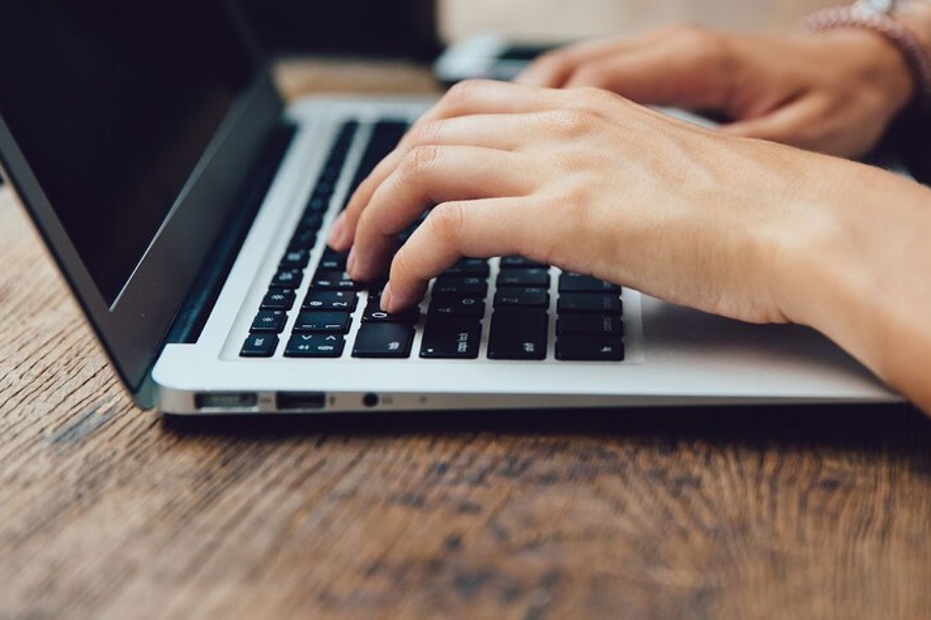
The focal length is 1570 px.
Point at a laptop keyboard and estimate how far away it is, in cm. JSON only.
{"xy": [447, 304], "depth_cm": 45.9}
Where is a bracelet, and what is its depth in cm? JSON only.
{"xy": [888, 31], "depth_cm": 60.6}
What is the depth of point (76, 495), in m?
0.409
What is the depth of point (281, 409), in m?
0.426
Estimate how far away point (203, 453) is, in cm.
42.3
